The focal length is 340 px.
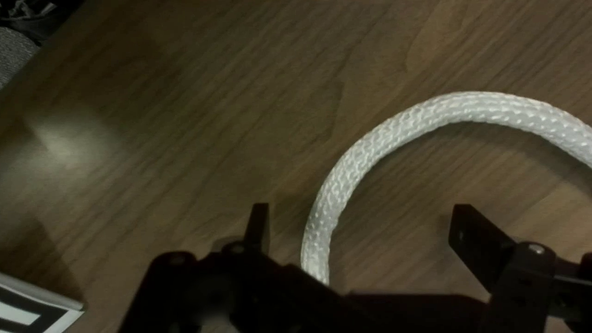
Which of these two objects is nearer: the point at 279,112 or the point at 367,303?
the point at 367,303

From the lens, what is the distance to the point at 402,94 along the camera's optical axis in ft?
0.524

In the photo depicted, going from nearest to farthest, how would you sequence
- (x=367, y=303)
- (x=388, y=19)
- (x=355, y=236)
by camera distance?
1. (x=367, y=303)
2. (x=388, y=19)
3. (x=355, y=236)

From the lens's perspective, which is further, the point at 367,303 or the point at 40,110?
the point at 40,110

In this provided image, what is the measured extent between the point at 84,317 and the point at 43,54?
0.439 feet

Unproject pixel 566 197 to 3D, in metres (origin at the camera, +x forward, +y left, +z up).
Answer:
(0.171, -0.136, -0.015)

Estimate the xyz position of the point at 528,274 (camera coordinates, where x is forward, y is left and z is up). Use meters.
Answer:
(0.095, -0.065, -0.030)

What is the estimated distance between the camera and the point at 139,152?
163 millimetres

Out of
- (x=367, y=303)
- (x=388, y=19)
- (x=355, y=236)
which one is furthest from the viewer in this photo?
(x=355, y=236)

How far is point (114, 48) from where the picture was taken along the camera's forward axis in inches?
6.04

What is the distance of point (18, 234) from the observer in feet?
0.559

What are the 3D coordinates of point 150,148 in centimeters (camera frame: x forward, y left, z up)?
(16.3, 7.0, 1.0)

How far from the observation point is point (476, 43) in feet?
0.511

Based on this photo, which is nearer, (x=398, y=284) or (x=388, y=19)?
(x=388, y=19)

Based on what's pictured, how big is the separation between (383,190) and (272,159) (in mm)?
57

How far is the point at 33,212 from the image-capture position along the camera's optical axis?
16.8 cm

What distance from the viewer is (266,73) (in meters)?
0.157

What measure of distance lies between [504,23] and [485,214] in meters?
0.091

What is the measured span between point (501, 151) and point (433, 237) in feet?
0.177

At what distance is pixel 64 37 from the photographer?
15.2 centimetres

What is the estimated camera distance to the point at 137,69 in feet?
0.510

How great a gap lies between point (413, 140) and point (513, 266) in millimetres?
77
